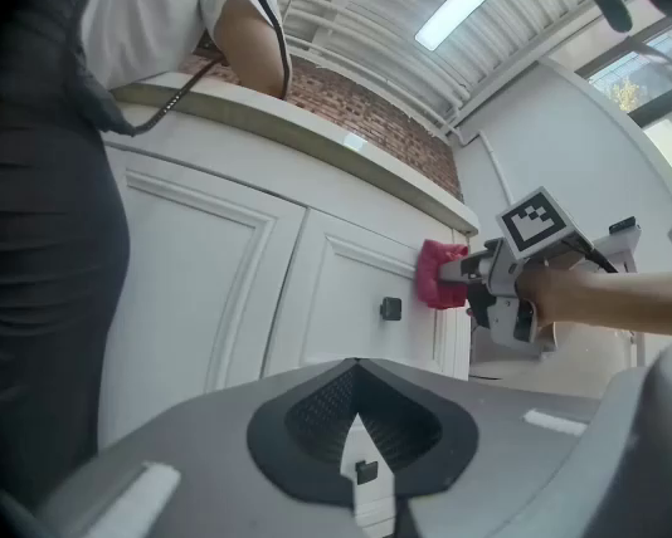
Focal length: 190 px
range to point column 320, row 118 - 23.6 cm.
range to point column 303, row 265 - 21.7 cm.
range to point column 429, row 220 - 33.0 cm.
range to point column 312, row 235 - 23.0 cm.
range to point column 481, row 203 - 124.5 cm.
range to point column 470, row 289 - 21.9 cm.
